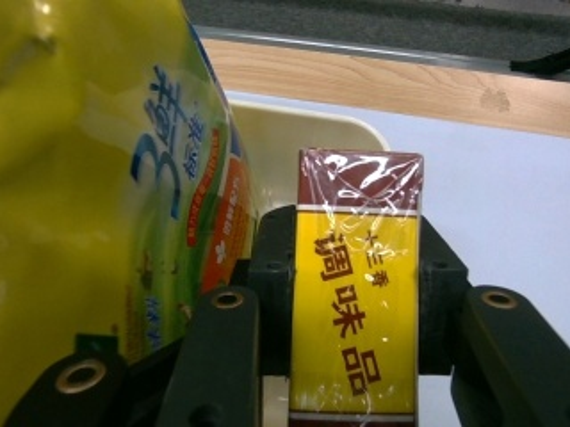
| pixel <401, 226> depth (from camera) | 78 mm. |
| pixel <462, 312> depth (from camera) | 73 mm. |
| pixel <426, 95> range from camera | 319 mm. |
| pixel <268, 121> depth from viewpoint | 192 mm. |
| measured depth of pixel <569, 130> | 298 mm. |
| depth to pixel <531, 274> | 235 mm. |
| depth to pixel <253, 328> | 65 mm. |
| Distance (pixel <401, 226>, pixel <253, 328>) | 36 mm. |
